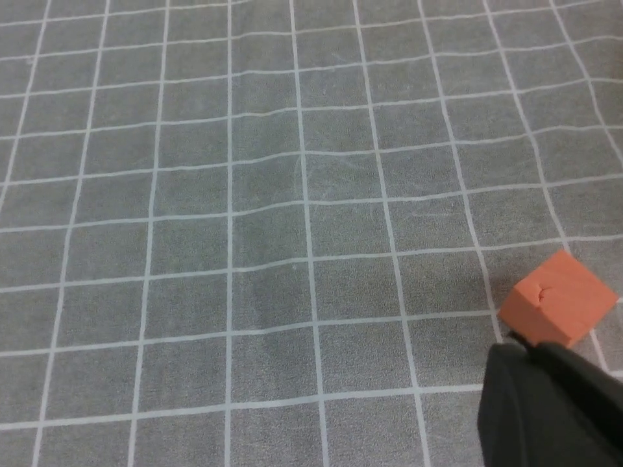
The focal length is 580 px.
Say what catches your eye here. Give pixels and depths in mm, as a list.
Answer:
- orange cube (557,305): 276 mm

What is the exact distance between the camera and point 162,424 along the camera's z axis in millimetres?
288

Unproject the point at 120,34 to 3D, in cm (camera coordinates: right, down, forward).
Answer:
(-14.4, -15.0, 44.3)

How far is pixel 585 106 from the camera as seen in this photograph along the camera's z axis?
386 mm

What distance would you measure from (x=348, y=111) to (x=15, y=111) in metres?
0.23

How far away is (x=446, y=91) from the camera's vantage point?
1.304 ft

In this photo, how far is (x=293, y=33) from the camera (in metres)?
0.43

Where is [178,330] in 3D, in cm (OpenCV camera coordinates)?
(-7.1, 5.2, 31.4)

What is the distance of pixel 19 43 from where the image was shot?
44.3 centimetres

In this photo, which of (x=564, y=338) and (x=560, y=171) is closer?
(x=564, y=338)

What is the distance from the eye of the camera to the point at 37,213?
1.176 feet

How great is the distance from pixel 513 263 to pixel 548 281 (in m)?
0.05

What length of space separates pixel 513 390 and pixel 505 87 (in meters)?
0.34

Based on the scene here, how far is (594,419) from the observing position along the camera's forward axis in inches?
3.58

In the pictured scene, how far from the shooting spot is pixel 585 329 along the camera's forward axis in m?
0.27

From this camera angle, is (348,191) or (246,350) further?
(348,191)

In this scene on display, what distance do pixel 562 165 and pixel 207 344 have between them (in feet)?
0.77

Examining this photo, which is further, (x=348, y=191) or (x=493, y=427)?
(x=348, y=191)
